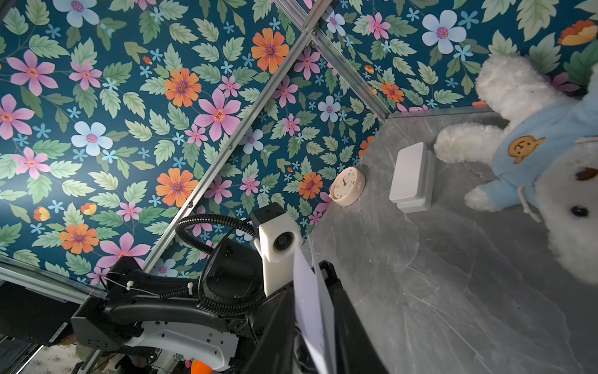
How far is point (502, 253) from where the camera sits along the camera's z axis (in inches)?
12.27

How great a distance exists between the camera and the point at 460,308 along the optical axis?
315 mm

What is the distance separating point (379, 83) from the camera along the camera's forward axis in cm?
69.5

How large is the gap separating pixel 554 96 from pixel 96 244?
1.074 meters

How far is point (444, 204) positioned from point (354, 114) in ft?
1.588

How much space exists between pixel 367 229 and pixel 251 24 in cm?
65.4

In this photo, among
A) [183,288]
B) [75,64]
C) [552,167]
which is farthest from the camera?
[75,64]

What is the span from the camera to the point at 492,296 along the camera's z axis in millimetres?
295

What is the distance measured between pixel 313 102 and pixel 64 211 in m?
0.803

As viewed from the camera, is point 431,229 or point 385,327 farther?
point 431,229

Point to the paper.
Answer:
[311, 308]

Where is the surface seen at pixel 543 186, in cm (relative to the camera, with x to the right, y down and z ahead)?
(27.4, 0.5, 24.3)

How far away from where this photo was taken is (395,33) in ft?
1.621

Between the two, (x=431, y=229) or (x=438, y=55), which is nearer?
(x=431, y=229)

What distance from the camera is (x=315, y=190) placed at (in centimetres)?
81.9

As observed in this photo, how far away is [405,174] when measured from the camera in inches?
18.66

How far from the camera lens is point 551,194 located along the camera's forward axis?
0.234m

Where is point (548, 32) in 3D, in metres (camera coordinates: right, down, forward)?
(0.365, -0.213, 0.317)
